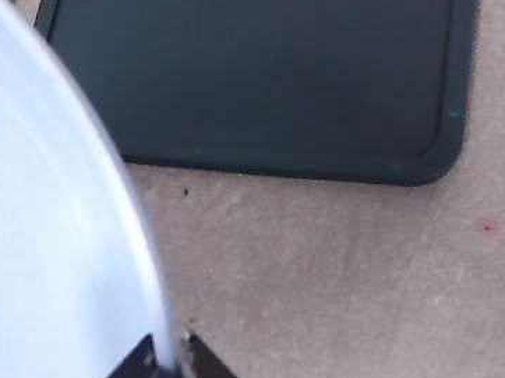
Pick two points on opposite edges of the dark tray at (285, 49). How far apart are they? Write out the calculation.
True span ≈ 26.7 cm
Edges: (36, 21), (469, 53)
Apparent span = sqrt((469 - 36)^2 + (53 - 21)^2) = 434 px
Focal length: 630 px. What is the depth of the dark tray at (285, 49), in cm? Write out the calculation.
Depth = focal length * true span / apparent span = 630 * 26.7 / 434 = 38.8 cm
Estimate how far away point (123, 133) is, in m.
0.385
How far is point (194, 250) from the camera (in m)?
0.356
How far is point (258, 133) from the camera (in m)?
0.361
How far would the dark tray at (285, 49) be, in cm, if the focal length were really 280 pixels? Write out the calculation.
Depth = focal length * true span / apparent span = 280 * 26.7 / 434 = 17.2 cm
